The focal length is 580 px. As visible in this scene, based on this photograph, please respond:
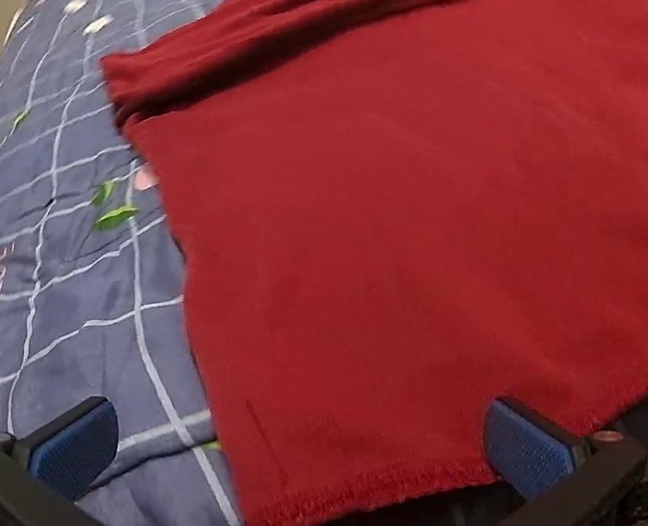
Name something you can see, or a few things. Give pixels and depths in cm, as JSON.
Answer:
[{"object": "dark red knit garment", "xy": [491, 194], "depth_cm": 22.3}]

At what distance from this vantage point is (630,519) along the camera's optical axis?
85mm

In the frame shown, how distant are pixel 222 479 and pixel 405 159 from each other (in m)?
0.159

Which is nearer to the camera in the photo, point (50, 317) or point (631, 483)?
point (631, 483)

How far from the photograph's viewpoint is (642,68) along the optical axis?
0.853 ft

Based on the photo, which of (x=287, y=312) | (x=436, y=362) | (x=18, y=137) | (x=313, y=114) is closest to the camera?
(x=436, y=362)

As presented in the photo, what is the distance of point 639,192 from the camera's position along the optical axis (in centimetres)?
20.0

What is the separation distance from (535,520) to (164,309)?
0.196m

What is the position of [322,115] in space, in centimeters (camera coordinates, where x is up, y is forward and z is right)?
(8.0, 30.7, 0.0)

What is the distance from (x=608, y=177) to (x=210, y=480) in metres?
0.185

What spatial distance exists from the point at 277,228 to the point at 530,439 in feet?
0.508

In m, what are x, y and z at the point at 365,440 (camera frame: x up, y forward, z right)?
(-0.048, 0.151, 0.011)

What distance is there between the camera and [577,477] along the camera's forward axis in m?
0.081

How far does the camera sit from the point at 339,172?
26.1 cm

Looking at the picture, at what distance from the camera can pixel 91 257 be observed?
29.7cm

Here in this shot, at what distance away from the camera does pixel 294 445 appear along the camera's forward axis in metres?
0.153

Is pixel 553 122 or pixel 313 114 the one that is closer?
pixel 553 122

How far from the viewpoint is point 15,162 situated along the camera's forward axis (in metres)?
0.408
